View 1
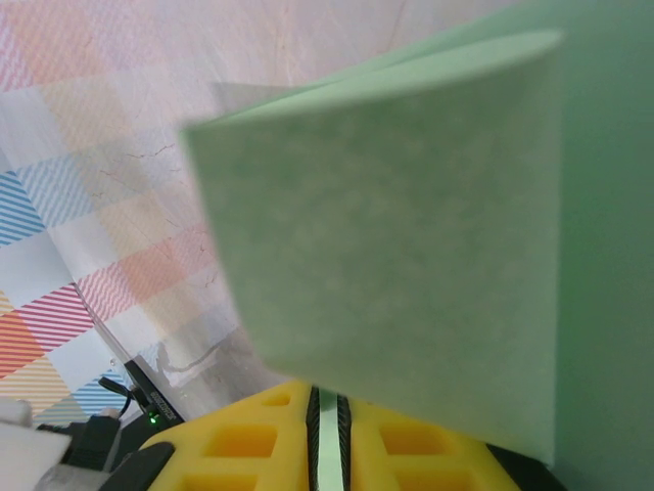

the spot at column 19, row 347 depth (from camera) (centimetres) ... 56
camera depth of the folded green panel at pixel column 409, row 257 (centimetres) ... 5
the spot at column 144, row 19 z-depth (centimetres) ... 9
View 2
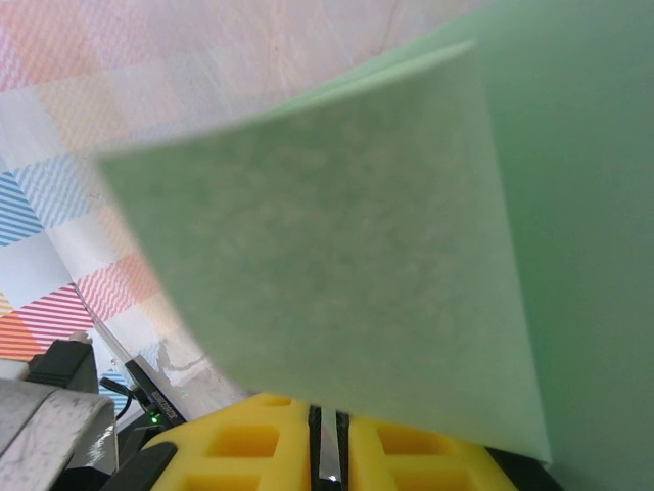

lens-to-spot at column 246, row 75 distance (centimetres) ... 7
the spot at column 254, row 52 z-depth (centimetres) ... 7
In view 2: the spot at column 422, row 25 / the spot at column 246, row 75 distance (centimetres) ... 4
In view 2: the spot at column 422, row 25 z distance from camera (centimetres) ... 4
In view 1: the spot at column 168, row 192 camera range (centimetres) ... 13
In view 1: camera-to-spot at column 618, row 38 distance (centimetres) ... 3
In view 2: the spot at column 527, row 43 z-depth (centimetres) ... 4
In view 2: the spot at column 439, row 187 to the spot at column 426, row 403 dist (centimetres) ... 3
